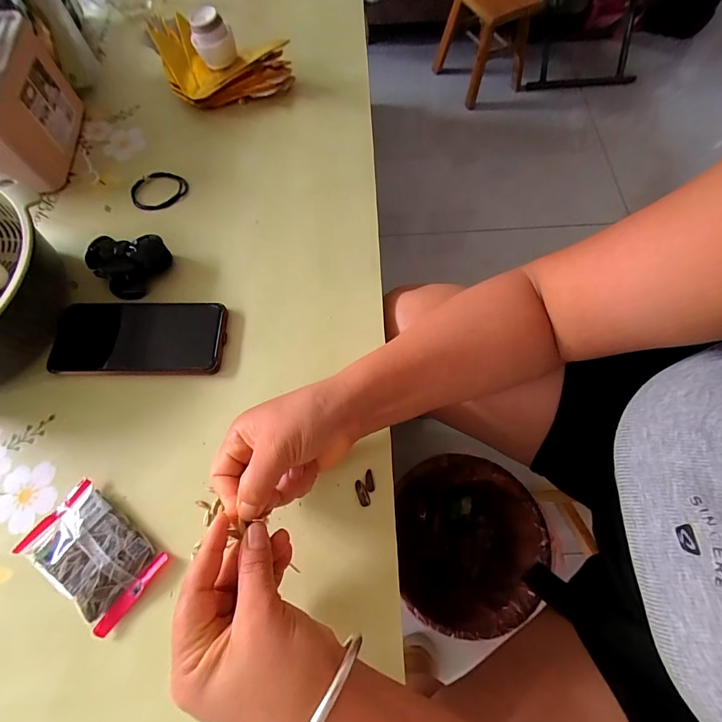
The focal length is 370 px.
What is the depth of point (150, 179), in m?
0.438
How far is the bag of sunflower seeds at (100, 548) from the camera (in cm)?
29.5
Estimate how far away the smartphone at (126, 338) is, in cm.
36.9
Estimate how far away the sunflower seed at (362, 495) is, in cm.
31.1
